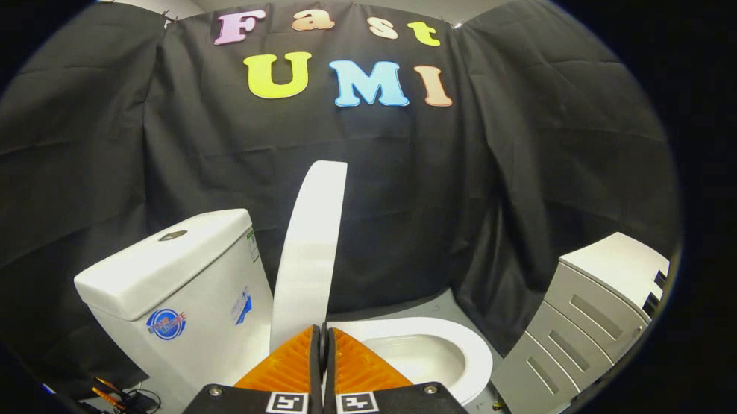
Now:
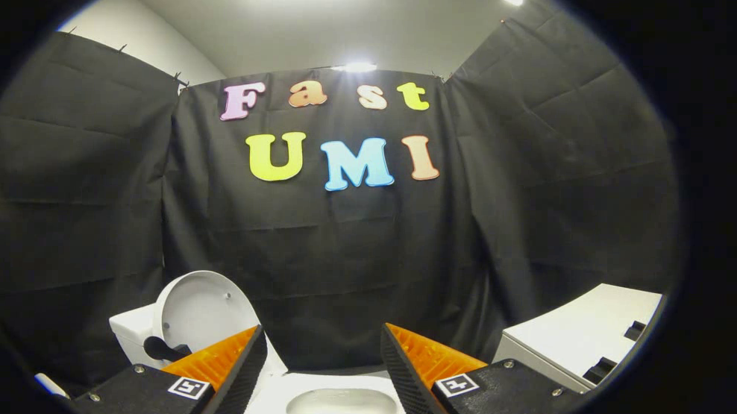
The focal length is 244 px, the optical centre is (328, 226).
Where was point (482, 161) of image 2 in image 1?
[496, 98]
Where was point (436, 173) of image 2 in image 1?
[449, 102]
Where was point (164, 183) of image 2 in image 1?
[146, 109]
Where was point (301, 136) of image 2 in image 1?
[307, 55]
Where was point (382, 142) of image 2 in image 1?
[395, 66]
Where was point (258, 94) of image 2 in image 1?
[257, 20]
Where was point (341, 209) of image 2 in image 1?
[352, 126]
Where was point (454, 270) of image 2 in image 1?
[464, 202]
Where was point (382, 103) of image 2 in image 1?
[393, 34]
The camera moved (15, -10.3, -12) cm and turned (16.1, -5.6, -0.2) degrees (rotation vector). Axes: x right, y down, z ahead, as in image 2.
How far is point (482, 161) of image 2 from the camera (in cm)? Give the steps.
Match in image 1: (496, 98)
Lens distortion: too large to triangulate
Depth ≈ 108.1 cm
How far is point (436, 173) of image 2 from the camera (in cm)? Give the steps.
Match in image 1: (449, 102)
Lens distortion: too large to triangulate
Depth ≈ 129.5 cm
